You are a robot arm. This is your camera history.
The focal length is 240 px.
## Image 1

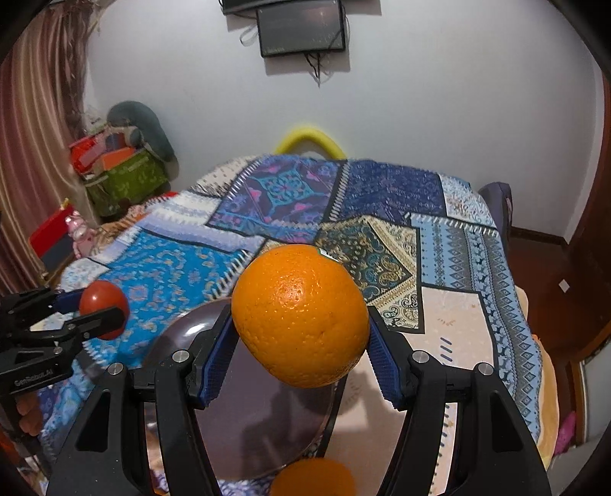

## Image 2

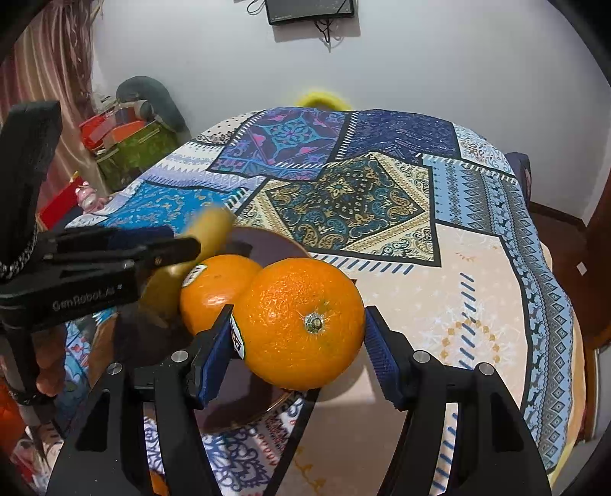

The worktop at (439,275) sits 18.0cm from the camera.
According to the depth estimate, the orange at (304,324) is 8.3cm from the camera.
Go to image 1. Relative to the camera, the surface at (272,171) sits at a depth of 48.5cm.
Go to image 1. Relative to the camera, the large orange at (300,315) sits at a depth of 7.9cm.
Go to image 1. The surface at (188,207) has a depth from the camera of 42.9cm.
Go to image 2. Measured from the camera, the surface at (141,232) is 15.7cm away.
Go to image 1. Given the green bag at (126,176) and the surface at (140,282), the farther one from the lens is the green bag at (126,176).
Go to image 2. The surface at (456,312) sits 15.3cm from the camera.
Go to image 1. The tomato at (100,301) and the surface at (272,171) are 42.4cm apart.
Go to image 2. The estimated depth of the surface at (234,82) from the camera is 102.0cm.
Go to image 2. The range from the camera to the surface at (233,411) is 11.8cm.
